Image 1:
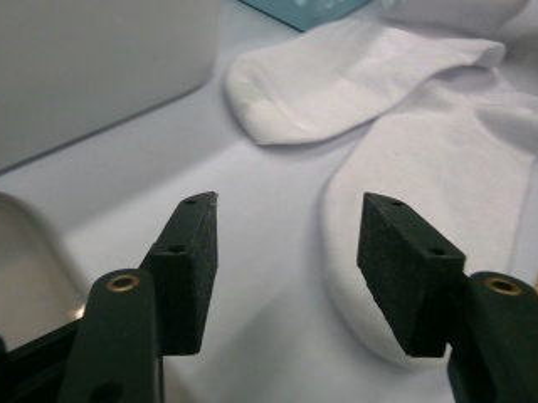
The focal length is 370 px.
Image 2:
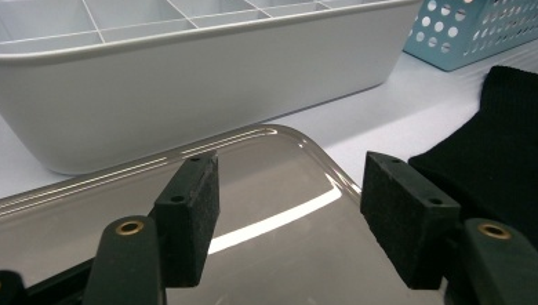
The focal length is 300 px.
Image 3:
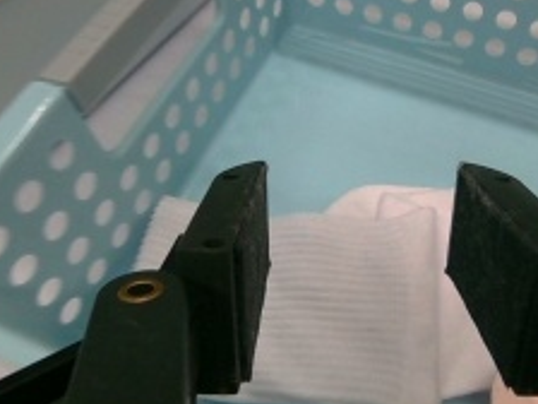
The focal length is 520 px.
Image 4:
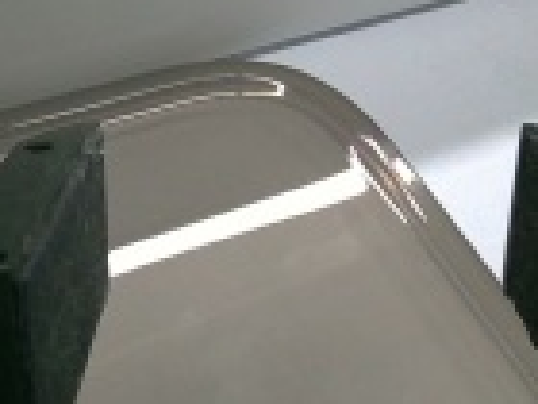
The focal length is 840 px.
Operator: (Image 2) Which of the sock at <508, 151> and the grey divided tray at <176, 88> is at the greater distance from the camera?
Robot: The sock
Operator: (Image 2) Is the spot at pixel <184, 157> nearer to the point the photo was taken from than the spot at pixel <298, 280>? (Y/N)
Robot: N
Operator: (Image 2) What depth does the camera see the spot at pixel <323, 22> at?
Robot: Roughly 0.190 m
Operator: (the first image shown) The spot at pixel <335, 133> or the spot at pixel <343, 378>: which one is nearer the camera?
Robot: The spot at pixel <343, 378>
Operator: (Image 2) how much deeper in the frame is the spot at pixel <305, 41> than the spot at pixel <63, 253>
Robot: Roughly 0.052 m
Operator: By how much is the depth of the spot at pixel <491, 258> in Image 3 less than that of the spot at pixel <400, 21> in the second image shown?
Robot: 0.151 m
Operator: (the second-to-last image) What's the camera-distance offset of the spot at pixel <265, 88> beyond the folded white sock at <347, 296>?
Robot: Roughly 0.075 m
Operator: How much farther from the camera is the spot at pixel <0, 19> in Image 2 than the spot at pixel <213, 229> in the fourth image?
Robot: 0.047 m
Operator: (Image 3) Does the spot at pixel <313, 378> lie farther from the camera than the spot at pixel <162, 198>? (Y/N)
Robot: N
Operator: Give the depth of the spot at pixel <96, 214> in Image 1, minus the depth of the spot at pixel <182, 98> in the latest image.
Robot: -0.041 m
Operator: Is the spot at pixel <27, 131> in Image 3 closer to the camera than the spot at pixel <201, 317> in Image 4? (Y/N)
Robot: Y
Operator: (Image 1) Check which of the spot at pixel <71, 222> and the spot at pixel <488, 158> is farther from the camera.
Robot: The spot at pixel <488, 158>
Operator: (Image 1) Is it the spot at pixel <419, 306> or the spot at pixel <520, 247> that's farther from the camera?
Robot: The spot at pixel <520, 247>
